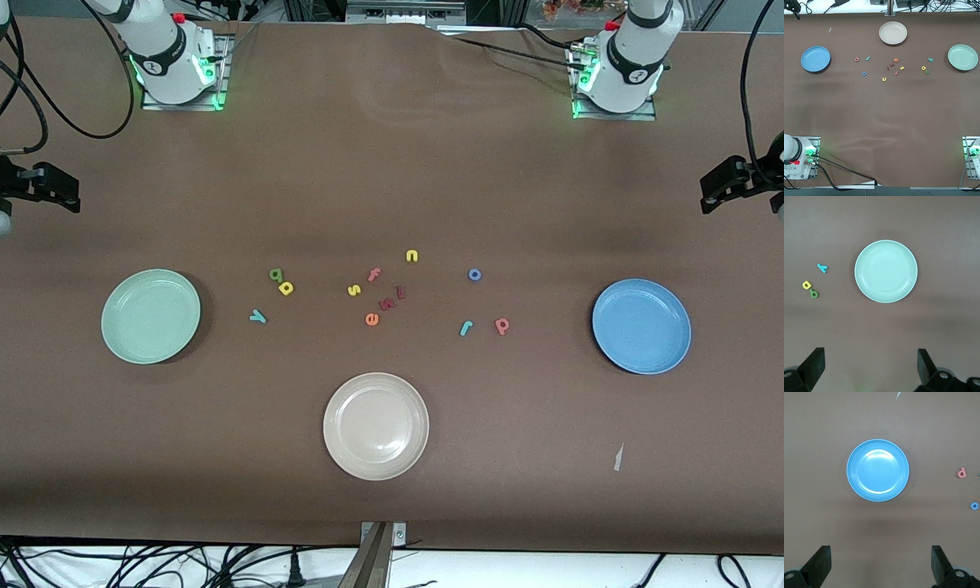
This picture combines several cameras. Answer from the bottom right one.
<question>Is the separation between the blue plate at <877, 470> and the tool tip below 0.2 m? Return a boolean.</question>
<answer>False</answer>
